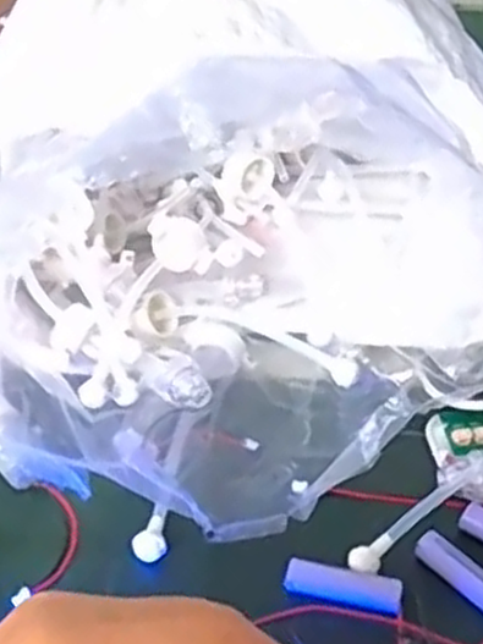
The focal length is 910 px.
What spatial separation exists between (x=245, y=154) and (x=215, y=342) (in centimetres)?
12.0

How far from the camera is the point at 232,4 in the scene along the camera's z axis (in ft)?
1.572

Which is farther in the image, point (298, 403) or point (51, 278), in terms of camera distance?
point (51, 278)

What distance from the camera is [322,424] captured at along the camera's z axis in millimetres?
466

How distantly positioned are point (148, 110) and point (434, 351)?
0.197 metres

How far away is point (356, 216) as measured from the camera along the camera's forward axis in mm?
547

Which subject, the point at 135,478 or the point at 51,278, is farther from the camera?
the point at 51,278

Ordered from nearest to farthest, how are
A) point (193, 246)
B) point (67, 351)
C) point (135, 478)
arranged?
point (135, 478) < point (67, 351) < point (193, 246)

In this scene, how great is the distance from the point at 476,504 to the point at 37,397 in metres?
0.208

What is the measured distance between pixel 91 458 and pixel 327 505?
119 millimetres

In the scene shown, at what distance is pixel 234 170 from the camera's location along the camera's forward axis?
54.4cm

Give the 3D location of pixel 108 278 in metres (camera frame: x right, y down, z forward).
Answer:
(-0.072, -0.024, 0.489)

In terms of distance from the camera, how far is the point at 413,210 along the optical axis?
52.9 centimetres

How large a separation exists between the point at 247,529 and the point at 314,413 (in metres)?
0.075

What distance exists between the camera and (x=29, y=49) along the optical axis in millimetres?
555

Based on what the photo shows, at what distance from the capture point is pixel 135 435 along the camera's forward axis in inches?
17.57

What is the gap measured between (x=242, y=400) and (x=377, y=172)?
177 mm

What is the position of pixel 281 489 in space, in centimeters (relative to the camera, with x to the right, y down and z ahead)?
(2.0, 8.2, 44.2)

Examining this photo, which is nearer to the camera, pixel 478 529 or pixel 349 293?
pixel 478 529

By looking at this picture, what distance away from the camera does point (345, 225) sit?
1.795ft

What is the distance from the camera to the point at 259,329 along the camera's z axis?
51.9 cm

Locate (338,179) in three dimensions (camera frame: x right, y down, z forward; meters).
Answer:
(0.059, -0.087, 0.552)

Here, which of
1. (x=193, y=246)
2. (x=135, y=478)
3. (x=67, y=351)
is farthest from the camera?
(x=193, y=246)
